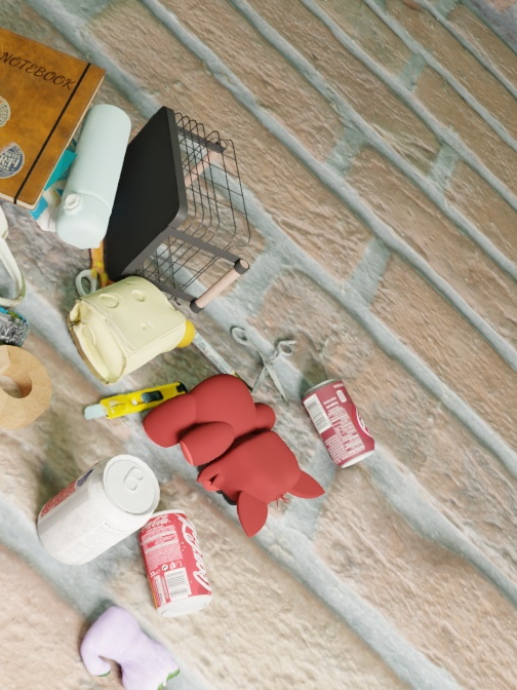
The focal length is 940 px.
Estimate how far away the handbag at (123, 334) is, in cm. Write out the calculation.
Edges: (85, 270), (136, 370)
Physical span across the line of sight ~ 14.0 cm
Span in the image = sqrt((136 - 85)**2 + (370 - 270)**2) = 112 px
Depth = focal length * physical span / span in the image = 940 * 14.0 / 112 = 117.5 cm
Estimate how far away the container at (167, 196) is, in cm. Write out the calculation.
Edges: (193, 118), (193, 311)
Physical span across the line of sight ~ 26.3 cm
Span in the image = 311 - 118 = 193 px
Depth = focal length * physical span / span in the image = 940 * 26.3 / 193 = 128.1 cm
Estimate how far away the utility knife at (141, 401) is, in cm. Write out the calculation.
Edges: (83, 413), (187, 390)
Physical span across the line of sight ~ 13.3 cm
Span in the image = sqrt((187 - 83)**2 + (413 - 390)**2) = 107 px
Depth = focal length * physical span / span in the image = 940 * 13.3 / 107 = 116.8 cm
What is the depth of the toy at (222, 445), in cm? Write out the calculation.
Edges: (200, 381), (316, 497)
Physical span across the line of sight ~ 20.0 cm
Span in the image = sqrt((316 - 200)**2 + (497 - 381)**2) = 164 px
Depth = focal length * physical span / span in the image = 940 * 20.0 / 164 = 114.6 cm
